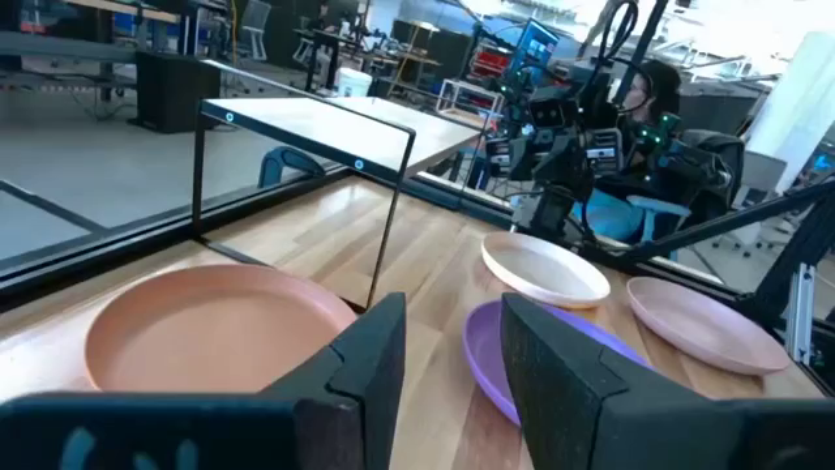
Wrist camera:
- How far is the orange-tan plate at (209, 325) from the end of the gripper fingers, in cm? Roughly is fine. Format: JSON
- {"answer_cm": 29}
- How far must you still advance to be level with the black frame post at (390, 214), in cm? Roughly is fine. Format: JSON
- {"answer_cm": 24}
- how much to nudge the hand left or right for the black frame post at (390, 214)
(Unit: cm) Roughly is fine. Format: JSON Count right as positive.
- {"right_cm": -4}
